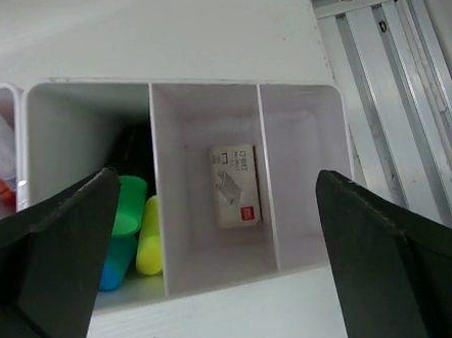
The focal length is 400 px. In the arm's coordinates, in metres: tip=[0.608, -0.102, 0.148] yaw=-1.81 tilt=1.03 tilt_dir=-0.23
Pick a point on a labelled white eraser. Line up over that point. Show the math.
Labelled white eraser: at (231, 161)
Where the gripper would land: (222, 184)
Gap right in the picture ~ 0.006 m
Gap up in the picture ~ 0.016 m
Picture right, in the arm's axes = (cos(yaw), sin(yaw)) = (cos(-1.81), sin(-1.81)) = (-0.237, -0.972)
Picture up, in the arm's axes = (-sin(yaw), cos(yaw)) = (0.972, -0.237)
Move = gap right * picture right + gap up * picture up = 0.006 * (-0.237, -0.972) + 0.016 * (0.972, -0.237) = (0.014, -0.010) m
Goal = tip + move = (0.608, -0.102) + (0.014, -0.010) = (0.622, -0.112) m
Distance to move = sqrt(0.014**2 + (-0.010)**2) = 0.017 m
Already lined up (within 0.02 m)? 0.017 < 0.02, so yes
